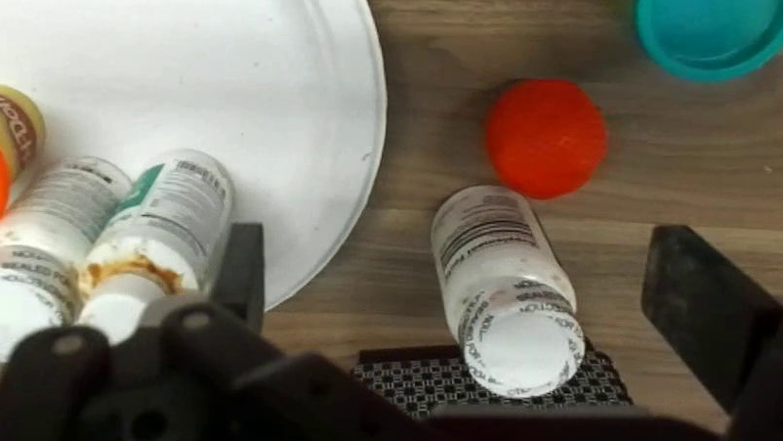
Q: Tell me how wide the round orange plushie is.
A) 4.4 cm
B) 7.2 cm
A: A)
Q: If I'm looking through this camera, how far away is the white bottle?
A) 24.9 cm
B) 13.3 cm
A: A)
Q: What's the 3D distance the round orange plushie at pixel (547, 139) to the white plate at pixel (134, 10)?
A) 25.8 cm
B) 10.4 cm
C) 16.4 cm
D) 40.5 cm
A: C)
